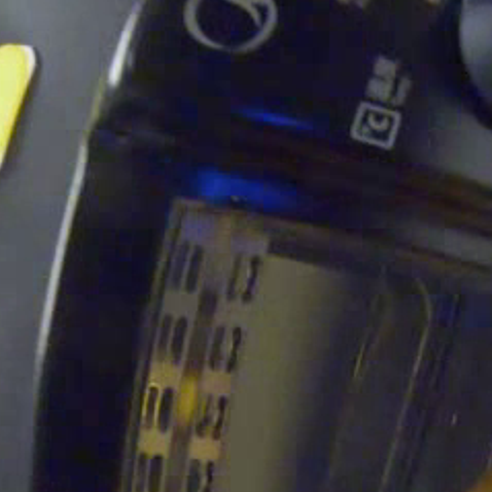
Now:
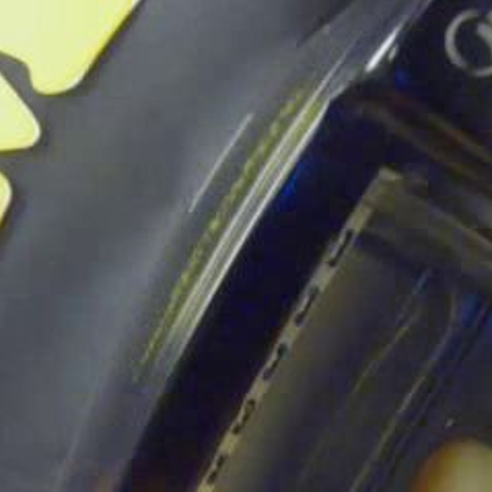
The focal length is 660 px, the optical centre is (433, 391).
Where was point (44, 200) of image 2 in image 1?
[3, 292]
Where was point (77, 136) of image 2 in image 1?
[14, 220]
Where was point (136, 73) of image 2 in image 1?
[52, 142]
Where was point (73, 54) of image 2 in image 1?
out of view
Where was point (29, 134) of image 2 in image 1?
out of view
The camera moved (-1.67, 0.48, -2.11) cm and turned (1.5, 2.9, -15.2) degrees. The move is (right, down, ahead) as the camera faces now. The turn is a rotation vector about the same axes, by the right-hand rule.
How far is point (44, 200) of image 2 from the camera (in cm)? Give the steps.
Same point in image 1: (3, 292)
Lens distortion: too large to triangulate
Depth ≈ 49.7 cm
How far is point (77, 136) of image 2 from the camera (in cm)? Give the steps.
Same point in image 1: (14, 220)
Lens distortion: too large to triangulate
Depth ≈ 49.0 cm
